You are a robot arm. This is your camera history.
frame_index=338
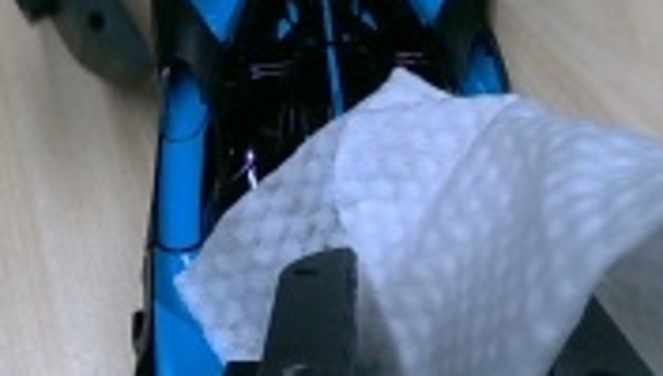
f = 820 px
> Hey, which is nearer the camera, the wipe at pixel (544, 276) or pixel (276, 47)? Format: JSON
{"result": "wipe at pixel (544, 276)"}
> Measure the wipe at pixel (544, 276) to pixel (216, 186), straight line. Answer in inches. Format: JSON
{"result_in": 2.9}
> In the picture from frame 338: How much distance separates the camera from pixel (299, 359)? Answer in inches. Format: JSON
{"result_in": 2.8}
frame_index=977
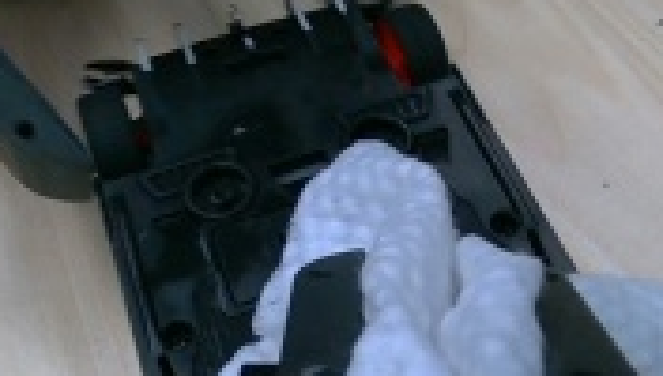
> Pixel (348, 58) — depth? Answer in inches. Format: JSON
{"result_in": 6.5}
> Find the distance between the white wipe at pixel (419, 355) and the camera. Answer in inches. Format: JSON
{"result_in": 2.9}
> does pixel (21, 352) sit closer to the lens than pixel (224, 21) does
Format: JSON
{"result": true}
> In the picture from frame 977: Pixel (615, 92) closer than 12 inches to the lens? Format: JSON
{"result": true}
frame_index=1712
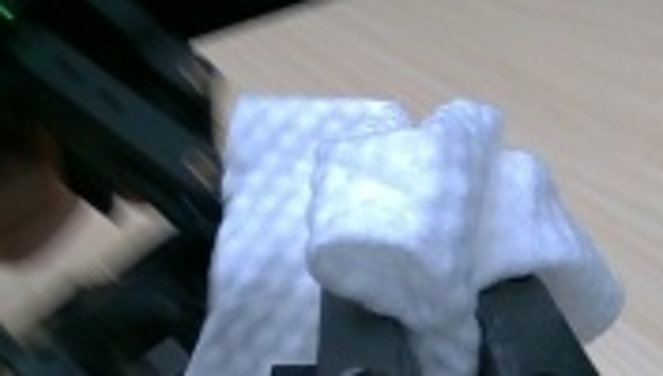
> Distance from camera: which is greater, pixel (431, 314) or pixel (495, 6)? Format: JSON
{"result": "pixel (495, 6)"}
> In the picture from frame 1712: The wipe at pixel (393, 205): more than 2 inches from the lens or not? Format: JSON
{"result": true}
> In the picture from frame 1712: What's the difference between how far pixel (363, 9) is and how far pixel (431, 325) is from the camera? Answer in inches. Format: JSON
{"result_in": 18.5}
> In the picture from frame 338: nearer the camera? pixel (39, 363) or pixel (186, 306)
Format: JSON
{"result": "pixel (186, 306)"}
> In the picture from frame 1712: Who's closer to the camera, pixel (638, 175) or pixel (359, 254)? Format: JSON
{"result": "pixel (359, 254)"}
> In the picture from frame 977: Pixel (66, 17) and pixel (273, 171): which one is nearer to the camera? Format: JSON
{"result": "pixel (273, 171)"}
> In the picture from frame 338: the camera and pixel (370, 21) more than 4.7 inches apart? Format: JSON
{"result": true}
